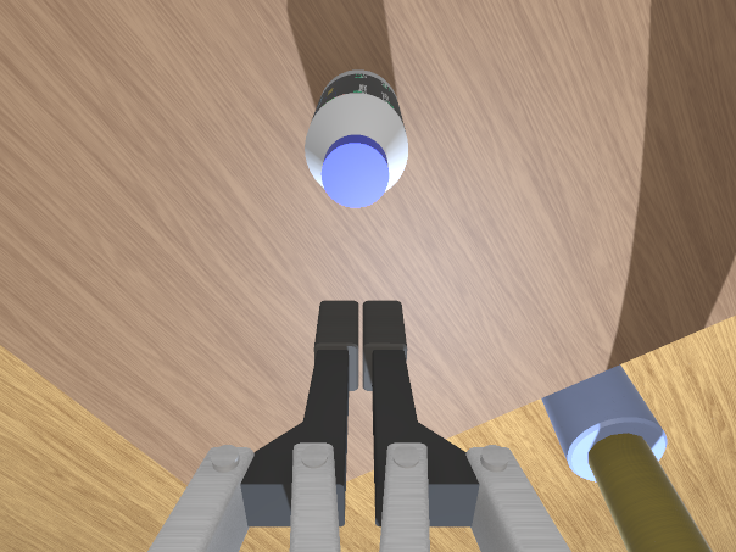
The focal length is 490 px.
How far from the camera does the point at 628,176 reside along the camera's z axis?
34.2 cm

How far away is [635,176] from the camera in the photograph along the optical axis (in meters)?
0.342

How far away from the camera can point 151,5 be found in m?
0.286

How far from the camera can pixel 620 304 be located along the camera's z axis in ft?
1.304

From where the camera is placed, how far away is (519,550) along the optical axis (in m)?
0.072

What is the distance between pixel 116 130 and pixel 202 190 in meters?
0.065

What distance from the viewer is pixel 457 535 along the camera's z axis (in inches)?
66.52

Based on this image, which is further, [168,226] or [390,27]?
[168,226]

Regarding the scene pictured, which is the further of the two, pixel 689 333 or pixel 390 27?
pixel 689 333

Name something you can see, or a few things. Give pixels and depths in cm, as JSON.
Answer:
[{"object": "bottle", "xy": [357, 139], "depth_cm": 21.5}]

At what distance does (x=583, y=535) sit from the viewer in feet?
5.548

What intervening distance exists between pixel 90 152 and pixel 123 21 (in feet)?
0.294

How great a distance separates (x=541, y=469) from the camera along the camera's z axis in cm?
151.2

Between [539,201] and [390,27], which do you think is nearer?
[390,27]

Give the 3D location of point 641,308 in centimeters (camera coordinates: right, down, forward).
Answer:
(22.0, 2.6, 40.0)

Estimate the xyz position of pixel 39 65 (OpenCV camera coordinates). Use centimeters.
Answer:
(-20.2, -13.0, 30.3)

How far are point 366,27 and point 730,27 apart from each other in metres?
0.216

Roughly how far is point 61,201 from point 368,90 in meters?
0.242
